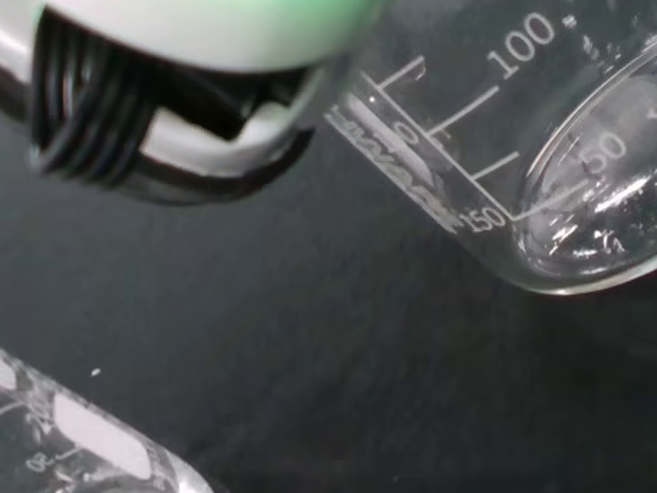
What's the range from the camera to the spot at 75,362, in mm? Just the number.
257
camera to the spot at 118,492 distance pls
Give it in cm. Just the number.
15
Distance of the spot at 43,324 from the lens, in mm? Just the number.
292
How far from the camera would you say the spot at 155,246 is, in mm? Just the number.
273
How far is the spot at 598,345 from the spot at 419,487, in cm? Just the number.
4
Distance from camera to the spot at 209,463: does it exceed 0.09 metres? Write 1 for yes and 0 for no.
1
